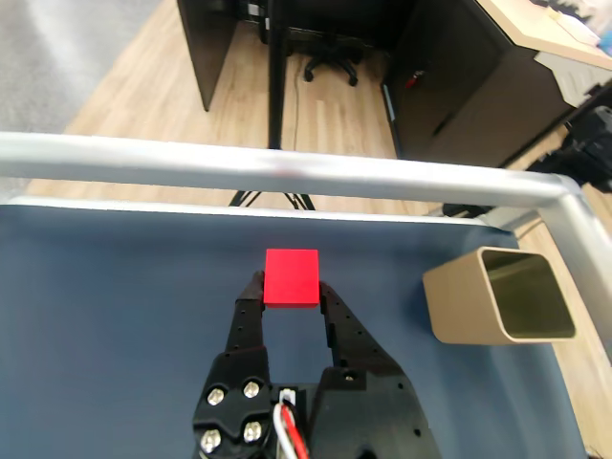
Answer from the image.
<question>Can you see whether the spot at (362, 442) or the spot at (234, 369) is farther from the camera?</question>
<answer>The spot at (234, 369).</answer>
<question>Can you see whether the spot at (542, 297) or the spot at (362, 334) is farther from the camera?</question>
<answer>The spot at (542, 297).</answer>
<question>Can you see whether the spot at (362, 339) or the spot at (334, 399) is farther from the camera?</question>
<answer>The spot at (362, 339).</answer>
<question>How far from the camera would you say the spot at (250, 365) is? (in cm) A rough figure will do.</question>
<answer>9 centimetres.</answer>
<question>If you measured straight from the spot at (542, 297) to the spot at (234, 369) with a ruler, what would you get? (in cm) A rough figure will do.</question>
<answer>34 centimetres.</answer>
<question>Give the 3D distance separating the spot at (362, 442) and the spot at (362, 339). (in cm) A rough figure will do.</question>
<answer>4 centimetres.</answer>
